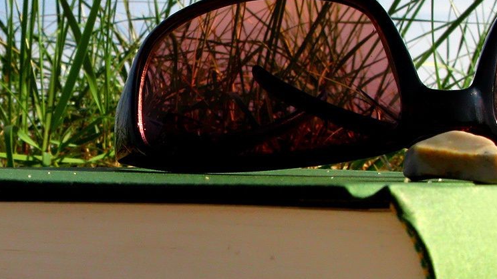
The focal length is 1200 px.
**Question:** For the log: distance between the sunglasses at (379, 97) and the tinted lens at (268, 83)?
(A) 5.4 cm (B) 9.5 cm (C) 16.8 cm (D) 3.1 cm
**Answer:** D

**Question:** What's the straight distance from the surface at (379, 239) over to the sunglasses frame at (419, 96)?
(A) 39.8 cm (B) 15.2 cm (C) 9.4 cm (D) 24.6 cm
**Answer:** C

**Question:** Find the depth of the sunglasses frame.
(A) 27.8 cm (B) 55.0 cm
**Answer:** A

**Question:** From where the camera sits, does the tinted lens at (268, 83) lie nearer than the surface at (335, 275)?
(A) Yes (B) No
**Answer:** B

